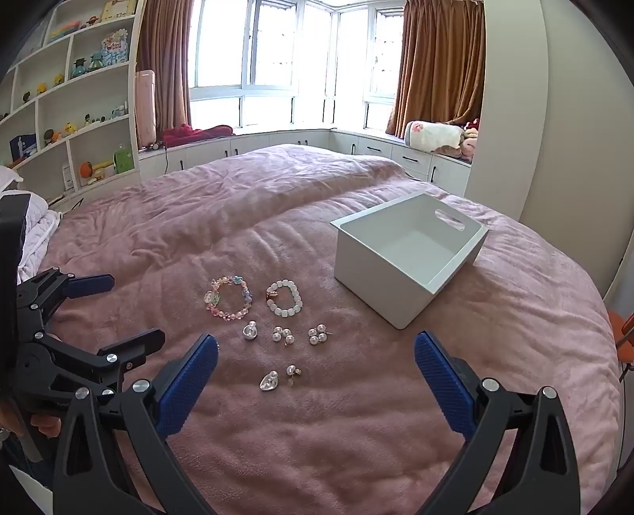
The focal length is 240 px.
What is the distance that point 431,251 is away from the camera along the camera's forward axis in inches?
19.45

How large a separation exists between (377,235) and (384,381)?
272 mm

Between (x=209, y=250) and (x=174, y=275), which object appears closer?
(x=174, y=275)

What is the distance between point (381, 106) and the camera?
2.217m

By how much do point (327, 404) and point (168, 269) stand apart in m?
0.341

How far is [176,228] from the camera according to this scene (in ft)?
1.508

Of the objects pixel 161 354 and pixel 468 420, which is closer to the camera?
pixel 468 420

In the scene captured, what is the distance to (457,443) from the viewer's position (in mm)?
185

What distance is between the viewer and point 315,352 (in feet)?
1.000

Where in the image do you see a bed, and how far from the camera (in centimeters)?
(317,436), 21.5 centimeters

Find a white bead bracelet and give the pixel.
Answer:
(284, 298)

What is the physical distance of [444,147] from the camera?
143.6 cm

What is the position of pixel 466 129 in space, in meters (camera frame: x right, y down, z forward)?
(1.125, -1.013, 1.375)

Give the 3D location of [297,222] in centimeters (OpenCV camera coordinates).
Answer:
(-4.2, -8.7, 51.4)

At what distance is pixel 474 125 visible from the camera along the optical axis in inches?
51.93

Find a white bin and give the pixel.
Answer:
(400,262)

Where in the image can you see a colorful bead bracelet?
(228, 298)

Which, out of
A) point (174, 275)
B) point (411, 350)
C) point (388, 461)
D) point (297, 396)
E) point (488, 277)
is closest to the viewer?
point (388, 461)

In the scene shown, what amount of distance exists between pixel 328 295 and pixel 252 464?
0.872 feet

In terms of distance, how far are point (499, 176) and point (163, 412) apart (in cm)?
152.1

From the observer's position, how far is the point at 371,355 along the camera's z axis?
29.9 cm
